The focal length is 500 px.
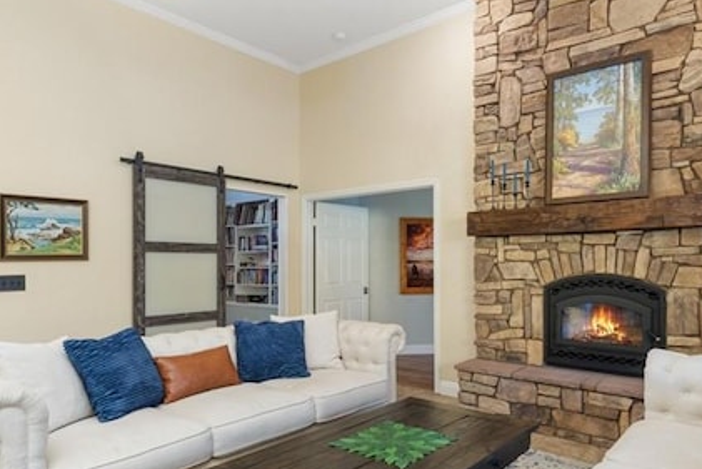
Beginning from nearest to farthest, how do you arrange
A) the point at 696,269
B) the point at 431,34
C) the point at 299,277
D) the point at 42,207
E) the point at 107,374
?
the point at 107,374
the point at 696,269
the point at 42,207
the point at 431,34
the point at 299,277

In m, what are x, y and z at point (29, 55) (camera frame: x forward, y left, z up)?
(4.12, 2.46, 1.38)

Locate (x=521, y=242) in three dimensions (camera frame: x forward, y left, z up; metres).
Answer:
(4.14, -1.47, -0.07)

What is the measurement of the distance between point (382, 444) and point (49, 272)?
10.7 ft

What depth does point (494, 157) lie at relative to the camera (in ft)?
14.2

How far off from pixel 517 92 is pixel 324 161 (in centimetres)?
247

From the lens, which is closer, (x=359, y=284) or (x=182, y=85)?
(x=182, y=85)

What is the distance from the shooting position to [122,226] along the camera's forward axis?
463cm

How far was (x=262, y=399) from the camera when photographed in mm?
2901

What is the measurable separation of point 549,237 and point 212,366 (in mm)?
2726

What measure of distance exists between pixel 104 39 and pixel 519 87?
11.9 ft

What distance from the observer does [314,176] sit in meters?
6.02

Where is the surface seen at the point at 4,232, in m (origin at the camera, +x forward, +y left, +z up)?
(3.94, 2.53, 0.01)

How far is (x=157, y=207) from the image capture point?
4.88 meters

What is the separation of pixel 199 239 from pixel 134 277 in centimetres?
76

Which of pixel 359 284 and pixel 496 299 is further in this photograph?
pixel 359 284

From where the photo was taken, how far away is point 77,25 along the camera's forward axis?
14.4ft

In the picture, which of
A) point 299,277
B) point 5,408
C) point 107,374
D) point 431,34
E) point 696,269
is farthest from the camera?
point 299,277

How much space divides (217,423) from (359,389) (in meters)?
1.05

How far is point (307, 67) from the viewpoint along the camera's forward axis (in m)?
6.13

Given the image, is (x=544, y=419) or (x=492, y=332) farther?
(x=492, y=332)

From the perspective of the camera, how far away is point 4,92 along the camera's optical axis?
13.1 feet

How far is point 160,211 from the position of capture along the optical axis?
4.90 meters
